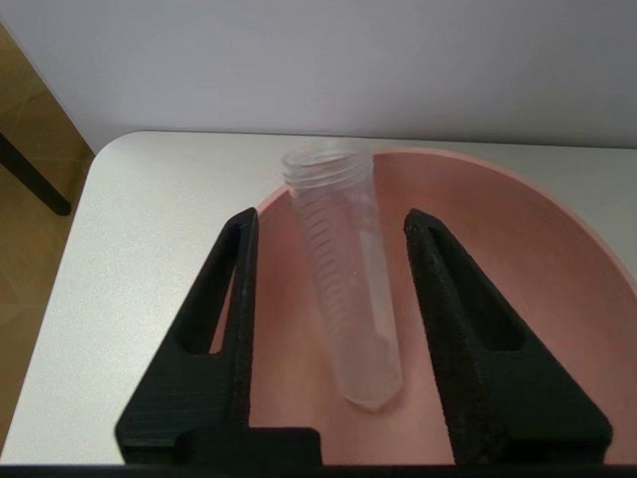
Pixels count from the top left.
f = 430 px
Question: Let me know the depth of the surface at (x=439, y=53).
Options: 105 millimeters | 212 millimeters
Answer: 212 millimeters

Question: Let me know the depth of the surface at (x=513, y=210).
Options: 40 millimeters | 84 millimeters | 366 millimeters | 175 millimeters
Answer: 175 millimeters

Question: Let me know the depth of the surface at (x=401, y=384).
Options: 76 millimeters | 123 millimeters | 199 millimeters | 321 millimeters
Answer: 199 millimeters

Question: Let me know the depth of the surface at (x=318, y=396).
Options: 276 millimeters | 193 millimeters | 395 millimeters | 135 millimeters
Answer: 193 millimeters

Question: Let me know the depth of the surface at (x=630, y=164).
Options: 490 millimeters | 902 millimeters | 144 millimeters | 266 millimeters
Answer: 266 millimeters

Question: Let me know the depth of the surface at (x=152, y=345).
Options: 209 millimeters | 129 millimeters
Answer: 209 millimeters

